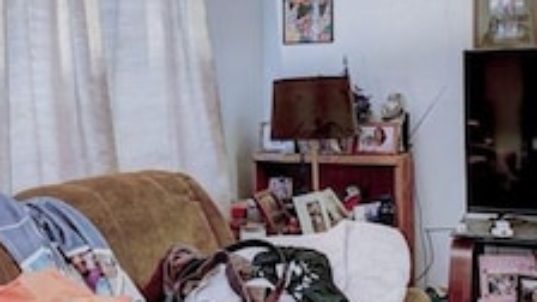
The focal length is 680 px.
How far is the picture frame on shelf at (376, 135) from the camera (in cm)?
324.8
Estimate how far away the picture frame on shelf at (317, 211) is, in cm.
288.9
